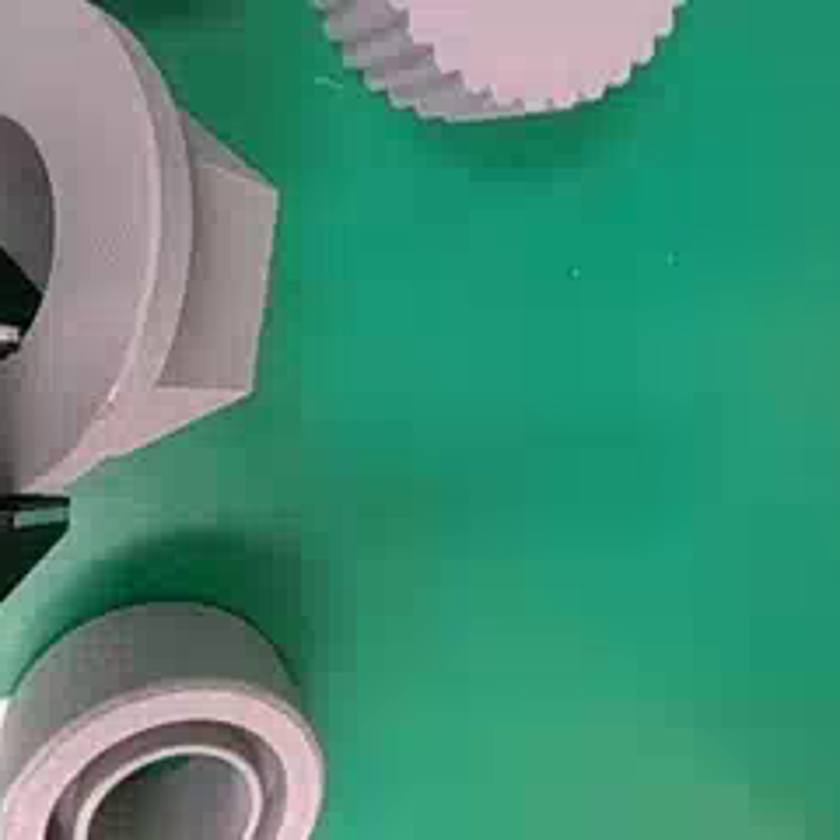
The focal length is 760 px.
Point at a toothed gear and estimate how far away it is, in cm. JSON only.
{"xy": [470, 61], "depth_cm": 19.6}
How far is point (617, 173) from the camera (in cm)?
27.7
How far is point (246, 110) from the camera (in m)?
0.223
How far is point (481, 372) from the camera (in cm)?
27.7
